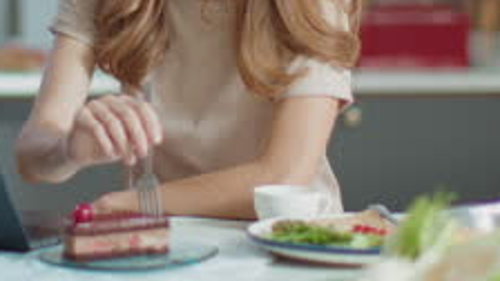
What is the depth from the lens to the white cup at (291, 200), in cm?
168.4
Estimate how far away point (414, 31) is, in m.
3.863
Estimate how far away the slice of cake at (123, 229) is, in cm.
152.7
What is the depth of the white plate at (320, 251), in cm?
148.3
